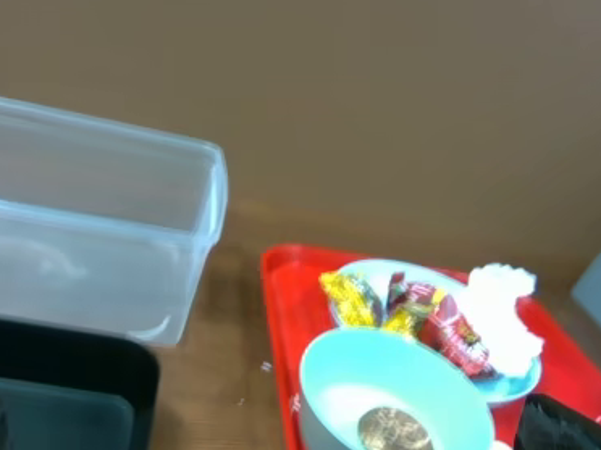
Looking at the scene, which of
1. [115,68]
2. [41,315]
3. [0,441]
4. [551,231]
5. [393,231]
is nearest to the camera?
[0,441]

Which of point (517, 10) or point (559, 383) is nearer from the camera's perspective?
point (559, 383)

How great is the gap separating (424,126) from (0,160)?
1.492ft

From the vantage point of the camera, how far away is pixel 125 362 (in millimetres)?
298

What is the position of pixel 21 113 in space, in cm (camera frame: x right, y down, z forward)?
(-23.8, -9.5, 43.2)

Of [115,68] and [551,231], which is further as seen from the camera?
[551,231]

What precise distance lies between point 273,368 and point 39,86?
39.1 centimetres

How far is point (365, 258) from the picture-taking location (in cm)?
53.4

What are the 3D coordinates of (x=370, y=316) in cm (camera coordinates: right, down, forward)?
(5.4, 7.2, 41.2)

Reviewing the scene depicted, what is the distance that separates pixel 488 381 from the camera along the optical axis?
0.405 metres

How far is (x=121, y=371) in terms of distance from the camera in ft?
0.985

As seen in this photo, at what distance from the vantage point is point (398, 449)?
30.7cm

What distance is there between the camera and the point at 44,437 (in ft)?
0.888

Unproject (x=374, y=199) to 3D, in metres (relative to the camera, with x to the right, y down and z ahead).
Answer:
(0.091, -0.032, 0.667)

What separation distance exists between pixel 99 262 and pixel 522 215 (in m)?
0.583

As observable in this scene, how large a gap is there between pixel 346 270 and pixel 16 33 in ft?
1.318

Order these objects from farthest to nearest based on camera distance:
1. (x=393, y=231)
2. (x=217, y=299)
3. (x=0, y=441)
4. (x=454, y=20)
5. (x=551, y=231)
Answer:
(x=551, y=231), (x=393, y=231), (x=454, y=20), (x=217, y=299), (x=0, y=441)

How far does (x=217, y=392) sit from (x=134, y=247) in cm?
11.1

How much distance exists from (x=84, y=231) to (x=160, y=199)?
0.183 metres

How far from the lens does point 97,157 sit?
456 mm

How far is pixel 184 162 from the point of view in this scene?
46.6cm

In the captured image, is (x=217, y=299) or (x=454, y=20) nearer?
(x=217, y=299)

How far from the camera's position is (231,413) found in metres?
0.328
